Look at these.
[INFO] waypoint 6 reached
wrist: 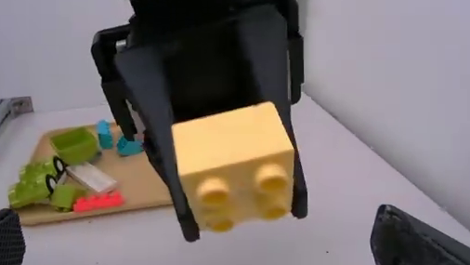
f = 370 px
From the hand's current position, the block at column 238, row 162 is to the right.
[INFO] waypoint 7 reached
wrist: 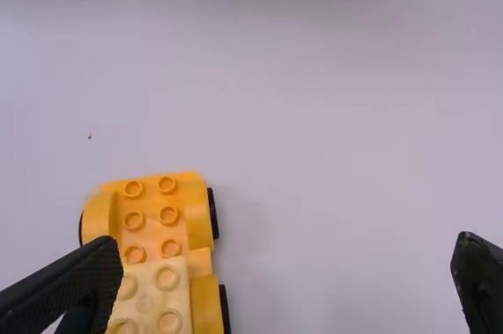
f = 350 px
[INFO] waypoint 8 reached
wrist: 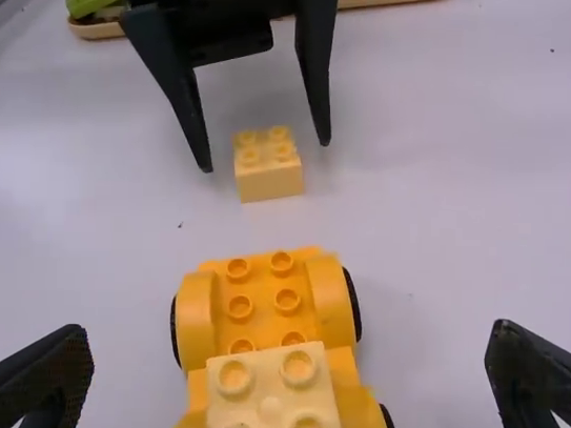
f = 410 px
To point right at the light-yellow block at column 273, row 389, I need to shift 0.3 cm left and 1.6 cm down.
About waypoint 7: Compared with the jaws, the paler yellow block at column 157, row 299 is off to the left.
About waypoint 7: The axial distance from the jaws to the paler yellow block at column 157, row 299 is 2.0 cm.
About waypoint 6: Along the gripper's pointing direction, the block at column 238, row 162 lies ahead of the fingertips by 1.3 cm.
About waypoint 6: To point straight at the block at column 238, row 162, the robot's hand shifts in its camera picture up.
